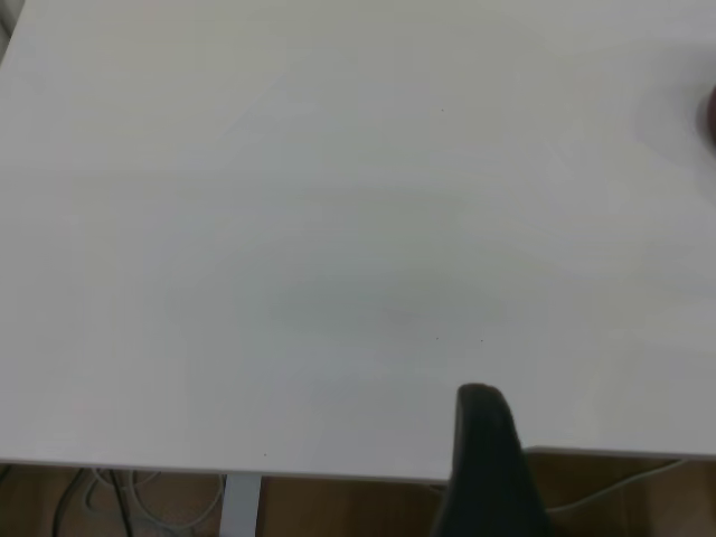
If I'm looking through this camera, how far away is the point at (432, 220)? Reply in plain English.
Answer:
20.9 in from the camera.
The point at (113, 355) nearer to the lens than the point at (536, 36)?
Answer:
yes
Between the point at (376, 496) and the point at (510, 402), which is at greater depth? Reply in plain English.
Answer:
The more distant is the point at (376, 496).
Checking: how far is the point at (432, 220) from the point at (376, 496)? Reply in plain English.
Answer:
Best guess: 33.5 in.
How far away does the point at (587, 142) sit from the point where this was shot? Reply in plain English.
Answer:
Estimated at 22.1 in.
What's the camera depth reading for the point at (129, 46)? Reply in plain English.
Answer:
It's roughly 24.0 in from the lens.
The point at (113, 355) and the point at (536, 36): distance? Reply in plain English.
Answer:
It's about 17.4 in.
